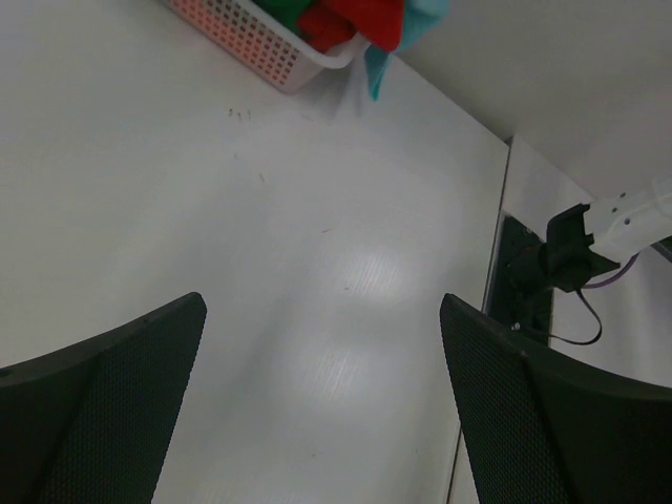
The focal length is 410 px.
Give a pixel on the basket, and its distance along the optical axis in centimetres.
(252, 42), 46 centimetres
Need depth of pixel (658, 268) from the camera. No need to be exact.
Approximately 83 centimetres.
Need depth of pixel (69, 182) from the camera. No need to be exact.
About 37 centimetres from the camera.
